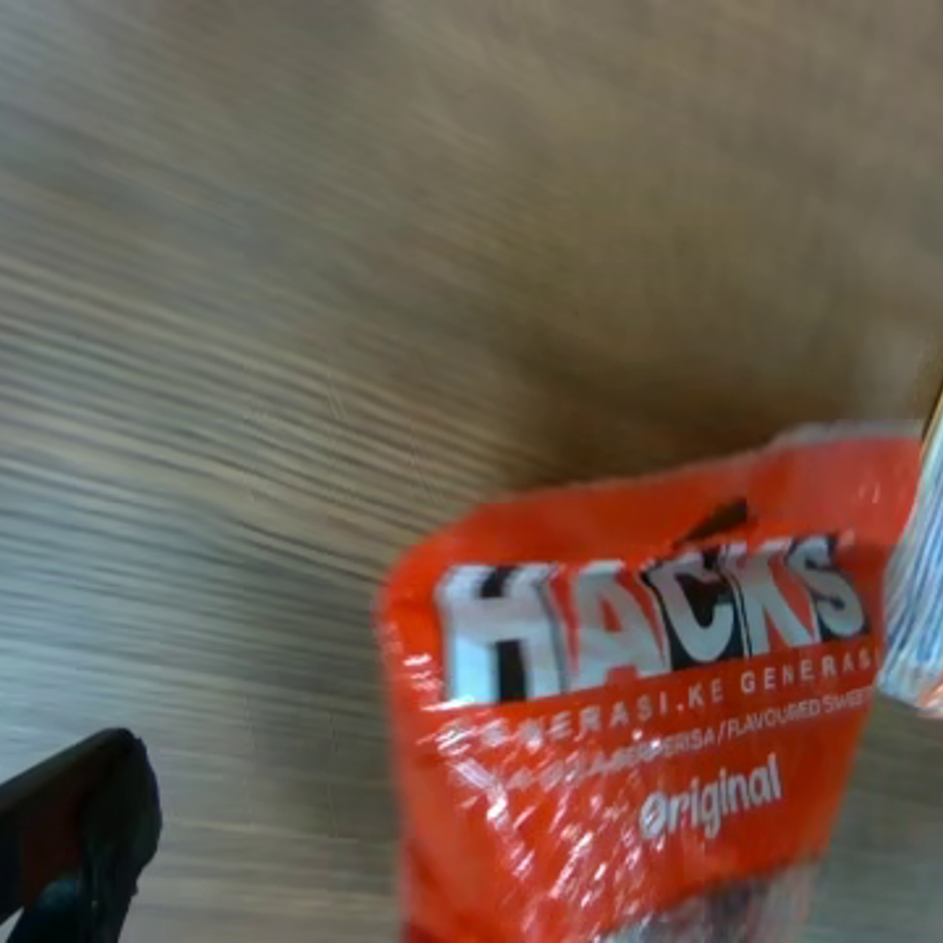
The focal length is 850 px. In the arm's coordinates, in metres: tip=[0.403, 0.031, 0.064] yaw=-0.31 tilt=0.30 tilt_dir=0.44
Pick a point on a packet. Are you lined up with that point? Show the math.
Packet: pixel (598, 776)
Going straight down, the gripper lands at: (535, 674)
Error right in the image ~ 0.008 m
Error up in the image ~ -0.016 m
Image right, in the arm's axes = (cos(yaw), sin(yaw)) = (cos(-0.31), sin(-0.31)) = (0.952, -0.305)
Image up, in the arm's axes = (-sin(yaw), cos(yaw)) = (0.305, 0.952)
Move = error right * image right + error up * image up = 0.008 * (0.952, -0.305) + (-0.016) * (0.305, 0.952) = (0.003, -0.018) m
Target = tip + move = (0.403, 0.031) + (0.003, -0.018) = (0.406, 0.013) m
Distance to move = sqrt(0.003**2 + (-0.018)**2) = 0.018 m
Lined up (within 0.02 m)? 0.018 < 0.02, so yes
